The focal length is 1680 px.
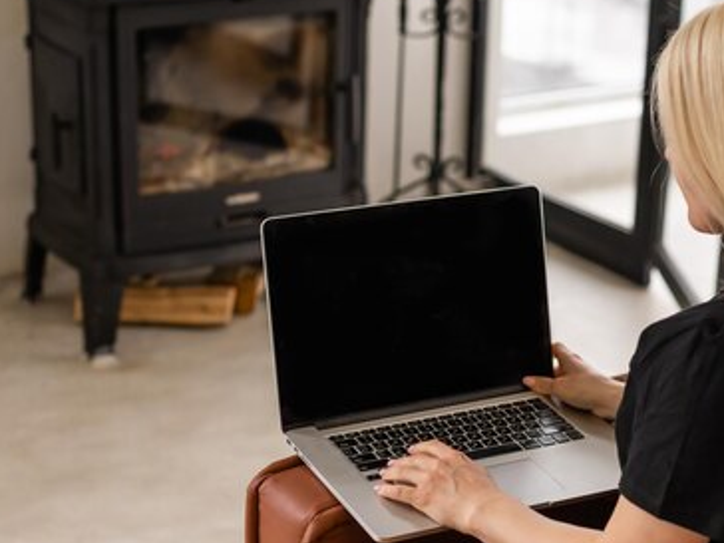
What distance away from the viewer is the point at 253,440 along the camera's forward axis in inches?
131

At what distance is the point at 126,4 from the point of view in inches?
135

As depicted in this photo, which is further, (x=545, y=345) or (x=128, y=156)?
(x=128, y=156)

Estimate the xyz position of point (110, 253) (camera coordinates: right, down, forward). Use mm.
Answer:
(-533, -37, 3602)

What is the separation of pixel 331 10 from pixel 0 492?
4.23 ft

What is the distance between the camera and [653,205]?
4.02 m

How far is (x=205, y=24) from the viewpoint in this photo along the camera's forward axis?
3.61 metres

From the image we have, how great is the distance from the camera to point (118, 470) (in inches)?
125

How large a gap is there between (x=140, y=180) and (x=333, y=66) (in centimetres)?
50

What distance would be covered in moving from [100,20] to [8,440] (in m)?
0.86

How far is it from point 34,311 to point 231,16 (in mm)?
868

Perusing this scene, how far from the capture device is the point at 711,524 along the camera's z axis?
4.96 feet

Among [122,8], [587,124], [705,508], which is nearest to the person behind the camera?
[705,508]

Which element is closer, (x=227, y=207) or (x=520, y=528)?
(x=520, y=528)

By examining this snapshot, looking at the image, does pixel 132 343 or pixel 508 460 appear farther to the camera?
pixel 132 343

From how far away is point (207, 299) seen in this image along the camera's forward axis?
388 cm

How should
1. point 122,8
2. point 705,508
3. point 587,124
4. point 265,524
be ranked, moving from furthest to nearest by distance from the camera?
point 587,124
point 122,8
point 265,524
point 705,508

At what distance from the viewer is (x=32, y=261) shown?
3933 millimetres

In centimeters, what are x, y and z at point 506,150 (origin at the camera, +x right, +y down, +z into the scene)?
(39, -33, 458)

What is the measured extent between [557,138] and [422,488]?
110 inches

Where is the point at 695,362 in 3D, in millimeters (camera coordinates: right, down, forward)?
(303, 83, 1517)

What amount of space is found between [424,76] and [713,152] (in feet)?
9.68

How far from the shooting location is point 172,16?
351 cm
